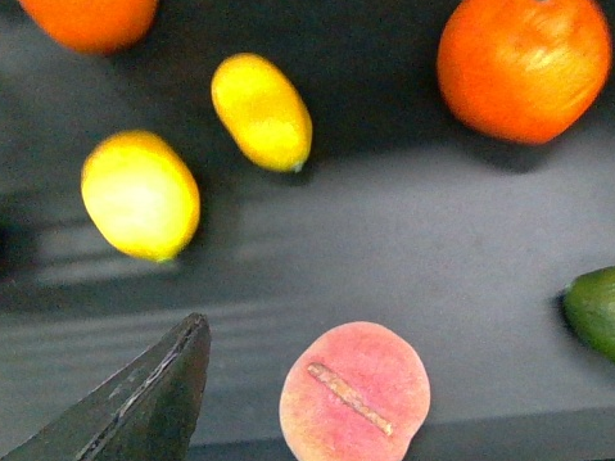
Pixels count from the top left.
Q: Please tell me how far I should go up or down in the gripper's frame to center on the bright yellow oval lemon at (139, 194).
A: down by 6.0 cm
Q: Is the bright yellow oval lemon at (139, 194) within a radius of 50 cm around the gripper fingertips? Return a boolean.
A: true
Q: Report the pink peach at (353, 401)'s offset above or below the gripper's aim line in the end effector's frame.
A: down by 13.3 cm
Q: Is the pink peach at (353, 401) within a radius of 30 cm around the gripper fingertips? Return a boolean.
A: true
